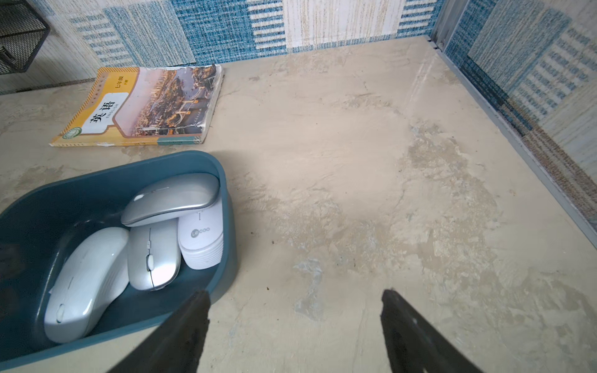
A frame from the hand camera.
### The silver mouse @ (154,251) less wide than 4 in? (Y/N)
Y

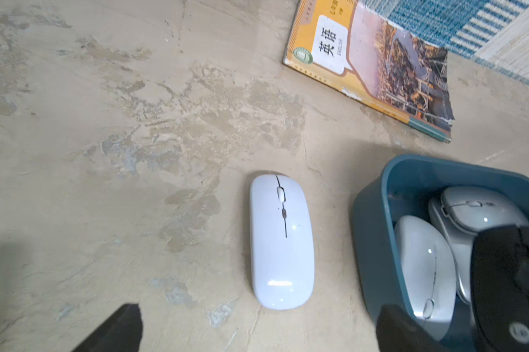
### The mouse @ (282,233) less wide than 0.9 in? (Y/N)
N

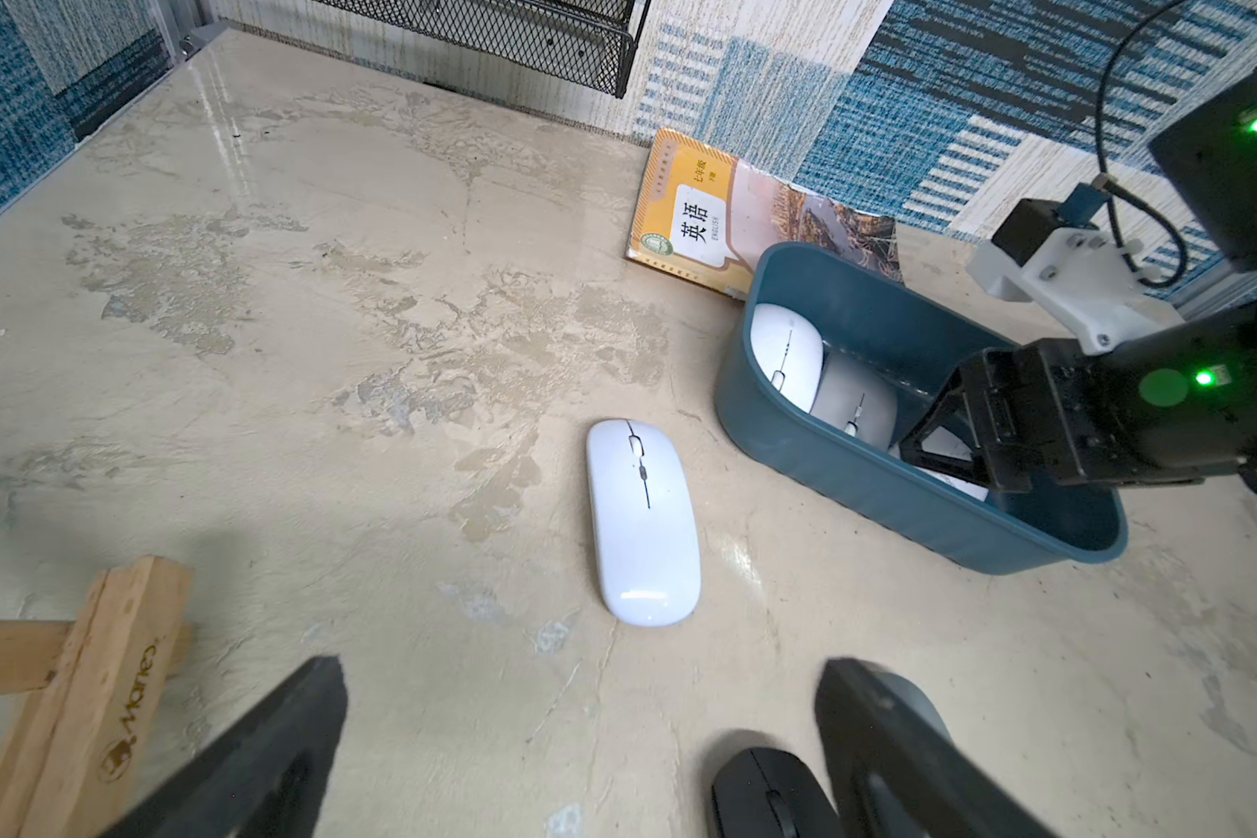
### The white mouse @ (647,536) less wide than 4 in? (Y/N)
Y

